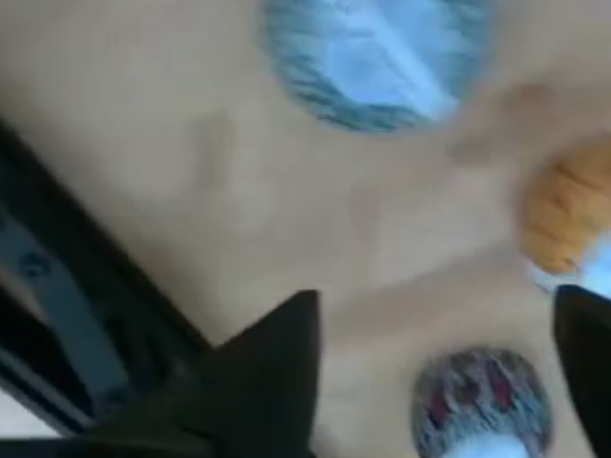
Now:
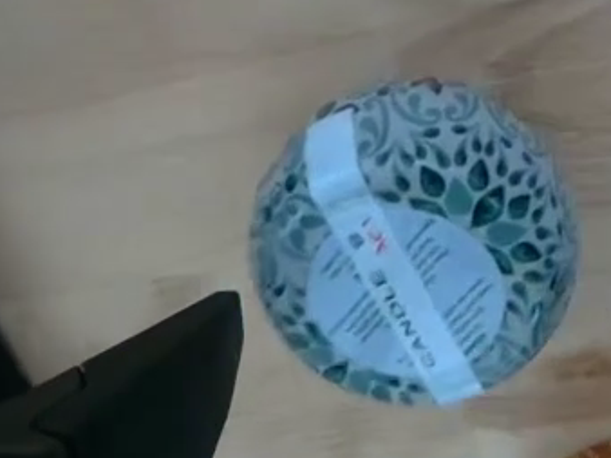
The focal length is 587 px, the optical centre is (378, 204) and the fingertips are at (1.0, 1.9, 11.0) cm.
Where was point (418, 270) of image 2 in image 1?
[390, 18]
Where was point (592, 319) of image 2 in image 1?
[517, 55]
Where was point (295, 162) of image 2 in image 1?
out of view
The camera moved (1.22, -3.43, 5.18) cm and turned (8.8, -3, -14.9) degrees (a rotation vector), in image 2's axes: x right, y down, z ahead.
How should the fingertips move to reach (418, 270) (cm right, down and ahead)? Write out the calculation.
In image 1: (390, 18)
Lens distortion: small
Corrected for the turn = (390, 18) rotated by (-8.8, 3, 14.9) degrees = (454, 125)
Shift in y = 125 - 270 = -145 px
Pixels from centre = 125 - 204 = -79 px
Depth = (focal length * move down - pixels from centre * move ahead) / shift = (587 * (-3.43) - (-79) * 5.18) / (-145) = (-2013.41 - (-409.22)) / (-145) = -1604.19 / (-145) = 11.1 cm
Right of the camera = (x - centre x) * depth / focal length = (418 - 378) * 11.1 / 587 = 0.8 cm
Down from the camera = (y - centre y) * depth / focal length = (270 - 204) * 11.1 / 587 = 1.2 cm
Offset = (right, down, depth) - fingertips = (0.8, 1.2, 11.1) - (1.0, 1.9, 11.0) = (-0.2, -0.7, 0.1) cm
Between the fingers? yes
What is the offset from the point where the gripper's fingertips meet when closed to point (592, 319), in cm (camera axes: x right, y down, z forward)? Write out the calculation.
In image 1: (517, 55)
Lens distortion: small
Corrected for the turn = (517, 55) rotated by (-8.8, 3, 14.9) degrees = (568, 190)
Shift in y = 190 - 319 = -129 px
Pixels from centre = 190 - 204 = -14 px
Depth = (focal length * move down - pixels from centre * move ahead) / shift = (587 * (-3.43) - (-14) * 5.18) / (-129) = (-2013.41 - (-72.52)) / (-129) = -1940.89 / (-129) = 15.0 cm
Right of the camera = (x - centre x) * depth / focal length = (592 - 378) * 15.0 / 587 = 5.5 cm
Down from the camera = (y - centre y) * depth / focal length = (319 - 204) * 15.0 / 587 = 2.9 cm
Offset = (right, down, depth) - fingertips = (5.5, 2.9, 15.0) - (1.0, 1.9, 11.0) = (4.5, 1.0, 4.0) cm
Between the fingers? no
